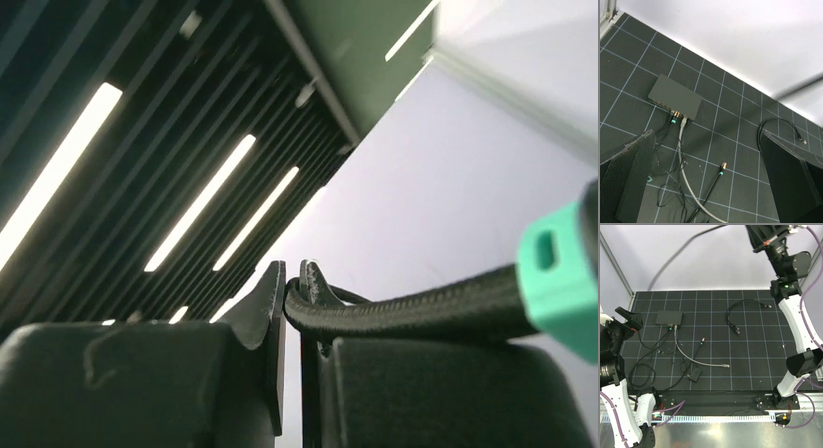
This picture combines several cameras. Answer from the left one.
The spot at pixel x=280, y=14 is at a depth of 1.73m.
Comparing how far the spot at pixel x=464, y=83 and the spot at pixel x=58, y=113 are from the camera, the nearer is the spot at pixel x=464, y=83.
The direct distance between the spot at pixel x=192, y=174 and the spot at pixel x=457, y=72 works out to 1.63m.
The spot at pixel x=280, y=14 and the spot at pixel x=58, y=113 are 1.06m apart.
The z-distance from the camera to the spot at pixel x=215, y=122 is 1.94m.
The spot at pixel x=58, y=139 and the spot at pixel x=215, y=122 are 0.76m apart.
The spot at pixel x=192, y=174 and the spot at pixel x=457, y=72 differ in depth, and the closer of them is the spot at pixel x=457, y=72.
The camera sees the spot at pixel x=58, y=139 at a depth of 1.39m.
